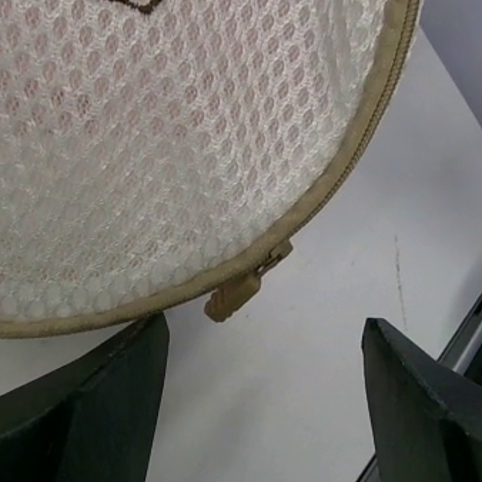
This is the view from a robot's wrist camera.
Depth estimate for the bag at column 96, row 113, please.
0.110 m.

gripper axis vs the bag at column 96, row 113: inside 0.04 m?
No.

